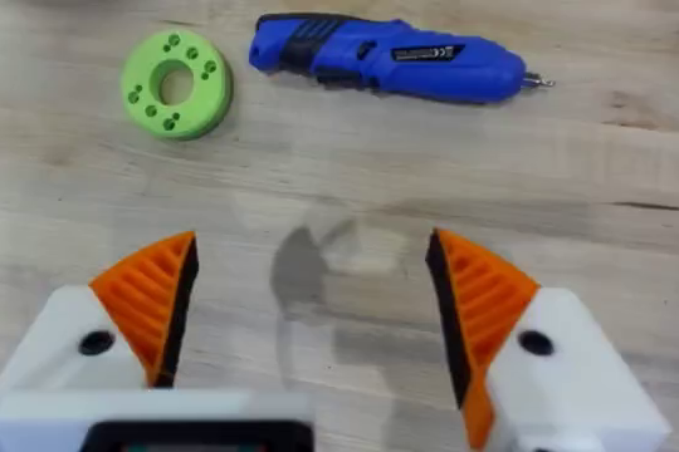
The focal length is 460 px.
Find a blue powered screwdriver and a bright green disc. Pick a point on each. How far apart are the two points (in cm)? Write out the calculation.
Blue powered screwdriver: at (356, 52), depth ~ 33.5 cm
Bright green disc: at (180, 121), depth ~ 37.1 cm
Offset across the image ~ 14.4 cm
Depth offset = 37.1 - 33.5 = 3.6 cm
Total distance = sqrt(offset across the image**2 + depth offset**2) = sqrt(14.4**2 + 3.6**2) = 14.8 cm
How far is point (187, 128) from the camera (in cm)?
37.0
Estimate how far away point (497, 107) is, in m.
0.360
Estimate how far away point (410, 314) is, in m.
0.366
